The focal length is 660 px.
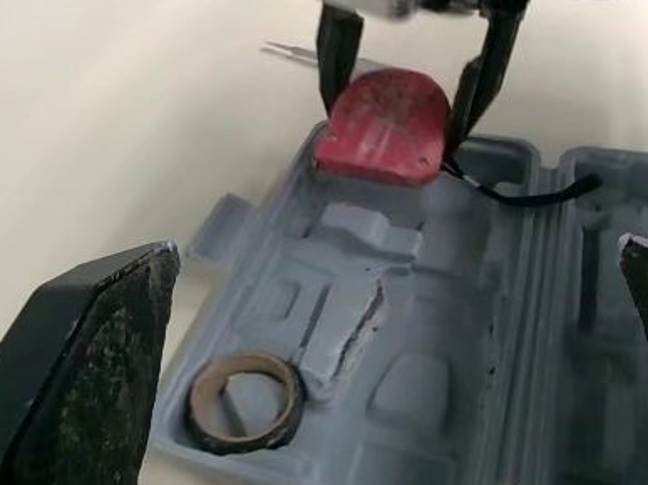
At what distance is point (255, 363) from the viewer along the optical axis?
0.251 m

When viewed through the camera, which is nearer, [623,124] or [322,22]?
[322,22]

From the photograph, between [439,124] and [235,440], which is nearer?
[235,440]

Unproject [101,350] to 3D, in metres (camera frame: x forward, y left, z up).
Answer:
(0.073, 0.024, -0.012)

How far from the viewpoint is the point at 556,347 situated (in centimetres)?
23.6

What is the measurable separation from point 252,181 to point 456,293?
13.2cm

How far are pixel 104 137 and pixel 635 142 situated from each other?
30.4 cm

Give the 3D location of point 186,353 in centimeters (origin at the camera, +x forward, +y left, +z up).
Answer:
(25.8, 5.3, -4.3)

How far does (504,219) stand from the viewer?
290 millimetres

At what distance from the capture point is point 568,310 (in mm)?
252

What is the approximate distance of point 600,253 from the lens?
27.0 cm

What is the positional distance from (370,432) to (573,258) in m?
0.111

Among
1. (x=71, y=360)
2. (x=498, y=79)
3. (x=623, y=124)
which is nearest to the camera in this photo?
(x=71, y=360)

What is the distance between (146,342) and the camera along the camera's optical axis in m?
0.089

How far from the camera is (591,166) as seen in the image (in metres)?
0.306

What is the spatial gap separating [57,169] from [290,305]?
0.186 meters

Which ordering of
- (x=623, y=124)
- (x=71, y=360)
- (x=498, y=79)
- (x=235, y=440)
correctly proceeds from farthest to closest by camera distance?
(x=623, y=124) > (x=498, y=79) > (x=235, y=440) > (x=71, y=360)

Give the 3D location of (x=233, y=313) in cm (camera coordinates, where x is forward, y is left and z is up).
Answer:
(27.0, 3.6, -2.9)

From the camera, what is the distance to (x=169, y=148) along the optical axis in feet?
1.247

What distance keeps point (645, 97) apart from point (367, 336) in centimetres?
23.9

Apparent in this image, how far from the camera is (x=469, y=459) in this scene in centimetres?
21.7

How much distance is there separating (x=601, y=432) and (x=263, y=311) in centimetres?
13.3

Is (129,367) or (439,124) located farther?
(439,124)
